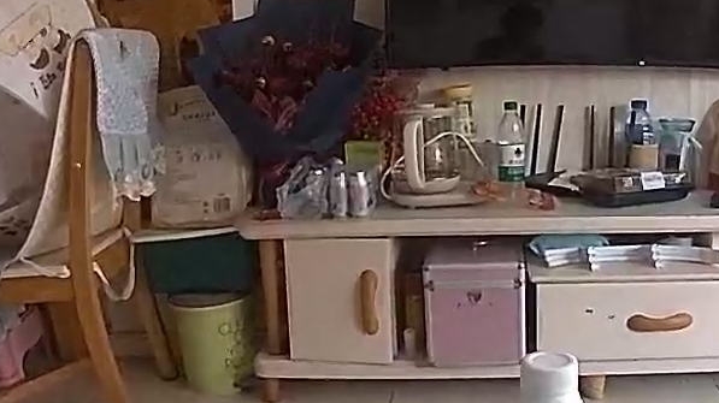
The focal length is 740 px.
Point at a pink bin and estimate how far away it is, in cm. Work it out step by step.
Pixel: (471, 282)
Edges: (471, 241), (476, 365)
Apparent span = sqrt((476 - 471)^2 + (365 - 241)^2) = 124 px
Physical span ≈ 26.9 cm
Depth = focal length * physical span / apparent span = 740 * 26.9 / 124 = 160.5 cm
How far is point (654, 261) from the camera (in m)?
1.611
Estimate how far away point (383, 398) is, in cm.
172.2
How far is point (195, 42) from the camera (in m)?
1.729
